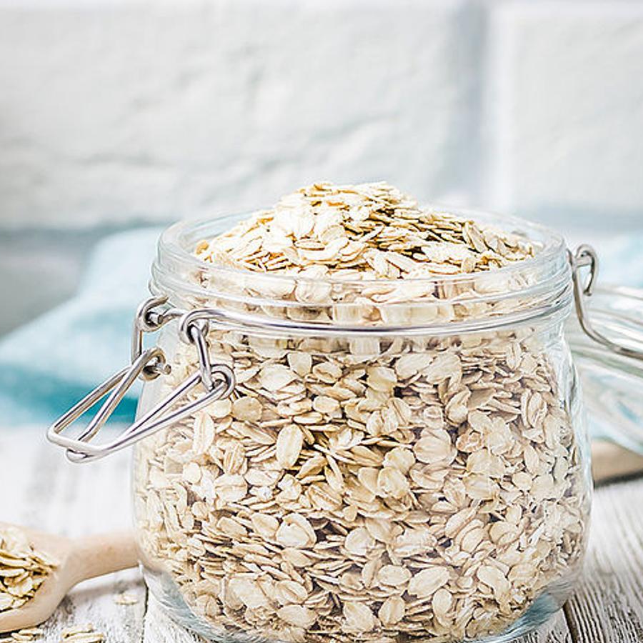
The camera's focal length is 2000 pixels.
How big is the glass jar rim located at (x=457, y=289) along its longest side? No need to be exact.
4 in
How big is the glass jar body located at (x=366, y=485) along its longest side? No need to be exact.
4 in
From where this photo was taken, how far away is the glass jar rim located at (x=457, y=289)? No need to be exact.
17 in
